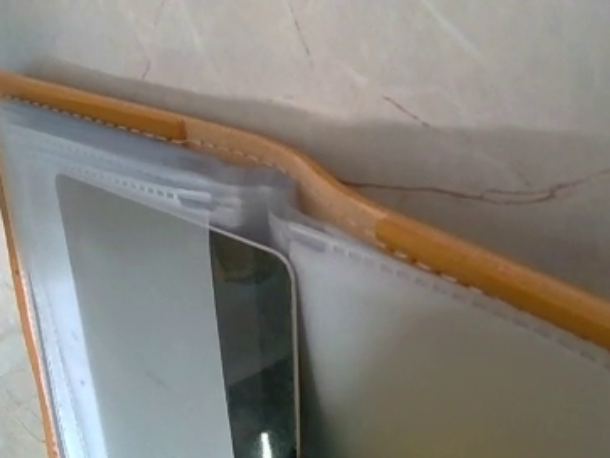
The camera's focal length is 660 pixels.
The depth at the pale grey-blue inner panel at pixel x=516, y=420 is 0.07m.
The dark card at pixel x=256, y=339 lies at roughly 0.09m from the camera.
Point x=267, y=366 sits 0.09m from the camera.
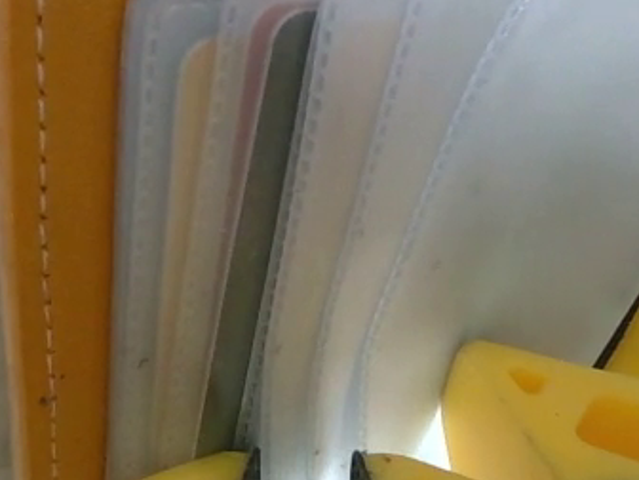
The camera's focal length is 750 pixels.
The depth at the frosted plastic sleeve at pixel x=350, y=168 is 0.08m.
Point x=179, y=237 lies at roughly 0.07m from the camera.
Point x=607, y=216 sits 0.11m from the camera.
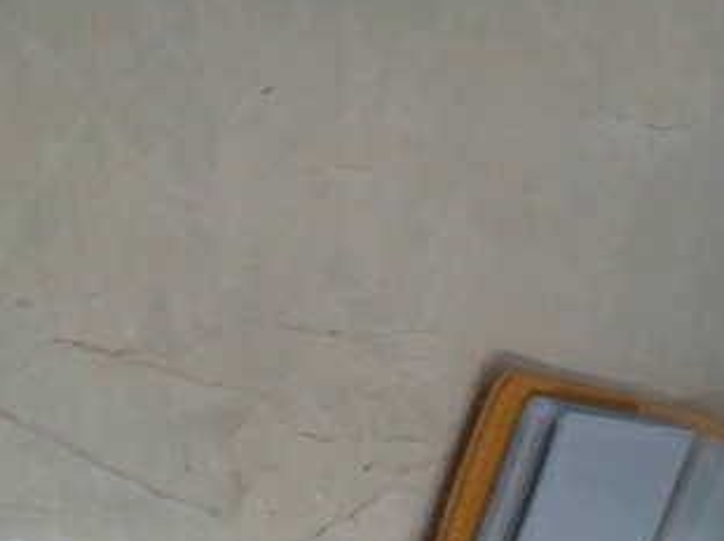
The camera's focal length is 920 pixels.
The depth at point x=83, y=129 is 0.15m.
Point x=333, y=22 lies at roughly 0.18m from the camera.
Point x=605, y=80 sits 0.22m from the camera.
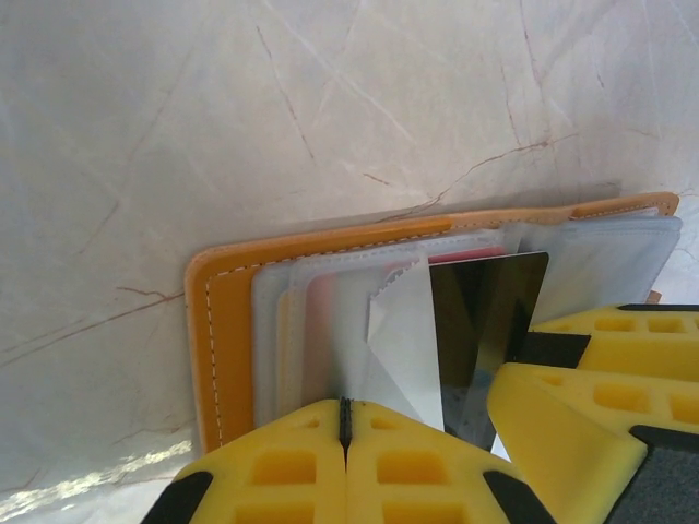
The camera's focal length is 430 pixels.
The depth at the glossy dark credit card at pixel x=486, y=317 is 0.11m.
Point x=202, y=223 lies at roughly 0.07m from the camera.
Point x=211, y=309 sits 0.07m from the camera.
